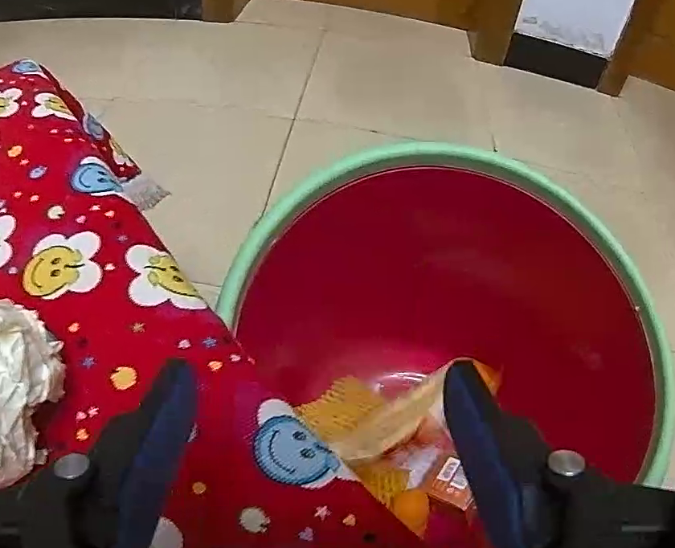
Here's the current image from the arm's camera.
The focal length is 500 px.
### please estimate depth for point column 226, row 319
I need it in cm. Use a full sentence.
Looking through the camera, point column 226, row 319 is about 22.7 cm away.

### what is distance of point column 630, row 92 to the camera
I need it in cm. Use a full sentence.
The distance between the lens and point column 630, row 92 is 144.6 cm.

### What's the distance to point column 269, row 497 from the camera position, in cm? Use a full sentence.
Point column 269, row 497 lies at roughly 14.4 cm from the camera.

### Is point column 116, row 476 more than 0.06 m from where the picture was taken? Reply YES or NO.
YES

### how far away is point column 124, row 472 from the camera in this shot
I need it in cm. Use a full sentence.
The range from the camera to point column 124, row 472 is 7.6 cm.

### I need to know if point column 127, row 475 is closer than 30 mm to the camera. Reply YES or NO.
NO

